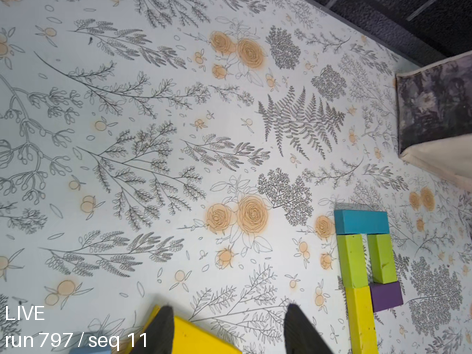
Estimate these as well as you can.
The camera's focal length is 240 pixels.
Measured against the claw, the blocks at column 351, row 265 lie right.
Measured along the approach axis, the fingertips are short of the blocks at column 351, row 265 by 156mm.
